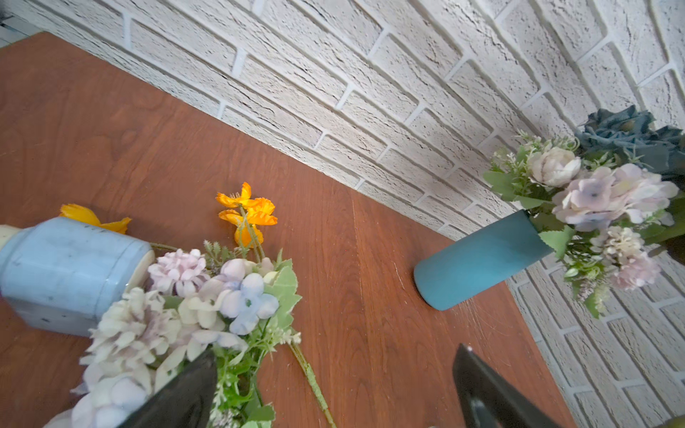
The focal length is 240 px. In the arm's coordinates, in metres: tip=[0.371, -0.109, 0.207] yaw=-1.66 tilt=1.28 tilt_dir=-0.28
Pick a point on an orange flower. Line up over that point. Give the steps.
Orange flower: at (75, 210)
Where the gripper would land: (244, 409)
Gap right in the picture ≈ -0.172 m
Gap up in the picture ≈ 0.131 m
Picture right, in the arm's axes = (cos(yaw), sin(yaw)) = (cos(-1.66), sin(-1.66)) = (-0.089, -0.996)
Picture up, in the arm's axes = (-sin(yaw), cos(yaw)) = (0.996, -0.089)
Move = gap right · picture right + gap up · picture up = -0.172 · (-0.089, -0.996) + 0.131 · (0.996, -0.089) = (0.146, 0.160) m
Target = tip + move = (0.371, -0.109) + (0.146, 0.160) = (0.517, 0.051) m
Distance to move = √(0.146² + 0.160²) = 0.217 m
Lined up already (within 0.02 m)? 0.217 ≥ 0.02, so no
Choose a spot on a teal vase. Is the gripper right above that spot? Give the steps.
Teal vase: at (491, 254)
Where the gripper would land: (244, 409)
Gap right in the picture ≈ 0.324 m
Gap up in the picture ≈ 0.200 m
Picture right, in the arm's axes = (cos(yaw), sin(yaw)) = (cos(-1.66), sin(-1.66)) = (-0.089, -0.996)
Picture up, in the arm's axes = (-sin(yaw), cos(yaw)) = (0.996, -0.089)
Move = gap right · picture right + gap up · picture up = 0.324 · (-0.089, -0.996) + 0.200 · (0.996, -0.089) = (0.170, -0.341) m
Target = tip + move = (0.371, -0.109) + (0.170, -0.341) = (0.541, -0.450) m
Distance to move = √(0.170² + (-0.341)²) = 0.381 m
Lined up (within 0.02 m)? 0.381 ≥ 0.02, so no
